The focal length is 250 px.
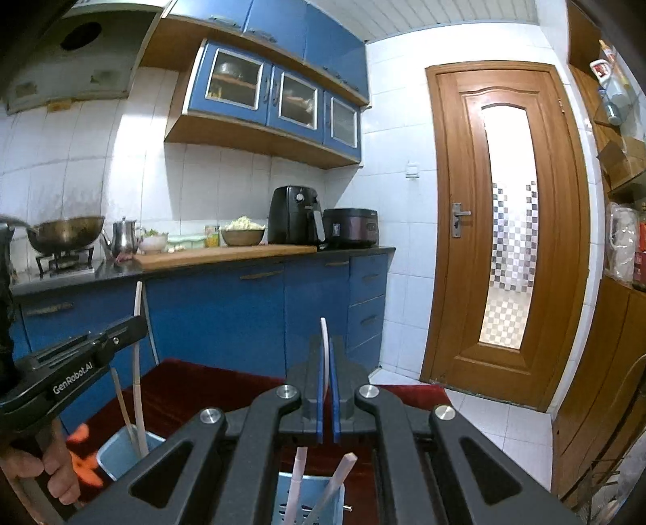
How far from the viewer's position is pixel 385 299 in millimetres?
1461

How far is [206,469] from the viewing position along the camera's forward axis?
4.6cm

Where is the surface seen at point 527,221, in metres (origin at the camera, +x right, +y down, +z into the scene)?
(0.989, -0.289, 0.875)

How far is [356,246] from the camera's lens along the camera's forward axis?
4.293 ft

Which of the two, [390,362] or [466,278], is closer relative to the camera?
[466,278]

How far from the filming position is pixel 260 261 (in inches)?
29.58

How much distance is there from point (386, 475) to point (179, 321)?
0.675m

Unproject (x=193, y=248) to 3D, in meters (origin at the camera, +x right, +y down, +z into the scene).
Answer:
(-0.544, -0.135, 0.927)

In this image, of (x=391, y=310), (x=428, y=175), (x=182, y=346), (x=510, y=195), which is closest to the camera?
(x=182, y=346)

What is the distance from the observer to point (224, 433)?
62mm

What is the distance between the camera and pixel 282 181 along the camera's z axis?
53.91 inches

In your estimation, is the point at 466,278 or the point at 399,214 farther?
the point at 399,214

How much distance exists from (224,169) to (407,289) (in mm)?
1188

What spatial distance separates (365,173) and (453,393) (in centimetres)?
142.2

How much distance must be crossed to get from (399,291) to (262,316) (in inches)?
34.78

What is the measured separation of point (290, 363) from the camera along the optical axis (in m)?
0.925

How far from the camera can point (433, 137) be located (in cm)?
111.1
